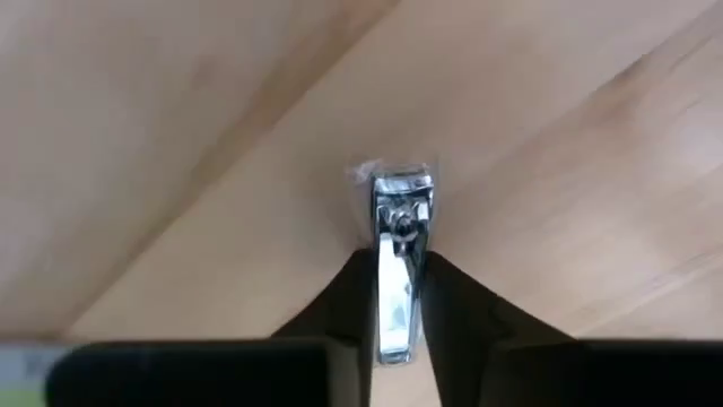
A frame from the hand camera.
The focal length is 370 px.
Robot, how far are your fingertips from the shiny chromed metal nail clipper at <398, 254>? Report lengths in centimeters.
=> 0.8 centimeters
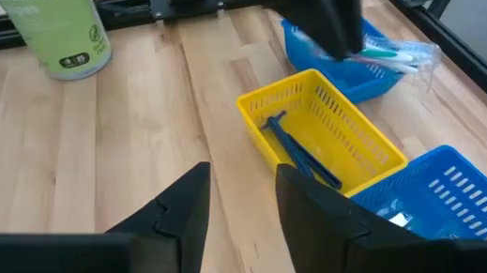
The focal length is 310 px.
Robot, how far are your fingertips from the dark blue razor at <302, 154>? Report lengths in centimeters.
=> 25.5 centimeters
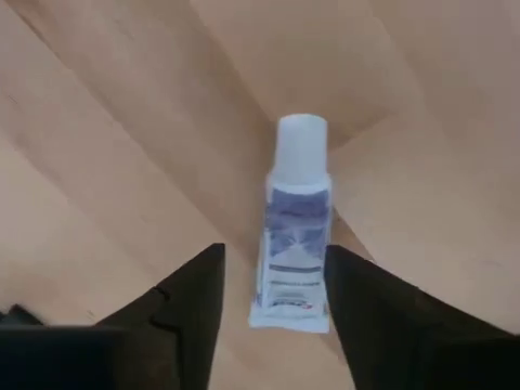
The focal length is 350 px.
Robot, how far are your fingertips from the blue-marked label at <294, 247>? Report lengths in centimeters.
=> 2.6 centimeters
